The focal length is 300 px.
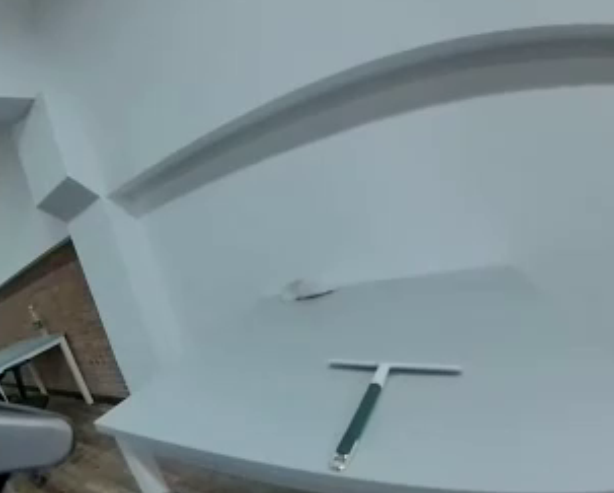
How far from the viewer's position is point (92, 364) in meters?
1.876

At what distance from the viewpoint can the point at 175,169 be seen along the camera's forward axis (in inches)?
55.59

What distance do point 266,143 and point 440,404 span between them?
44.33 inches

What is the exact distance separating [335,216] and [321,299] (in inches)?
12.95

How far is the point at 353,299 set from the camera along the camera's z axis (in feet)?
3.528

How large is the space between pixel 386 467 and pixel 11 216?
9.032 ft

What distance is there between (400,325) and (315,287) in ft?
1.655

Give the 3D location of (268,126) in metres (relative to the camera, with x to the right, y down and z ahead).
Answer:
(-0.132, -0.483, 1.274)

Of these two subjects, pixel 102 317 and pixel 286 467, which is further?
pixel 102 317

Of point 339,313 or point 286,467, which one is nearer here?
point 286,467

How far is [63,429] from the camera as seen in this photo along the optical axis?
0.331 ft

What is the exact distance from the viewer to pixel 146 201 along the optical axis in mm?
1491

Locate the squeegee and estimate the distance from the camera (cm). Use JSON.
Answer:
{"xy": [367, 402], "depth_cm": 42.9}

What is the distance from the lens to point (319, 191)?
1.274m

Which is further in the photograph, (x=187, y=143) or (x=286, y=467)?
(x=187, y=143)

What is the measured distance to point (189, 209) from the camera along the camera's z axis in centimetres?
143.4

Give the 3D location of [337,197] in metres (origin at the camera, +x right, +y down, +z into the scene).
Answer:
(0.117, -0.185, 1.260)

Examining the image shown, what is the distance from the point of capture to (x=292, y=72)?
1.088m
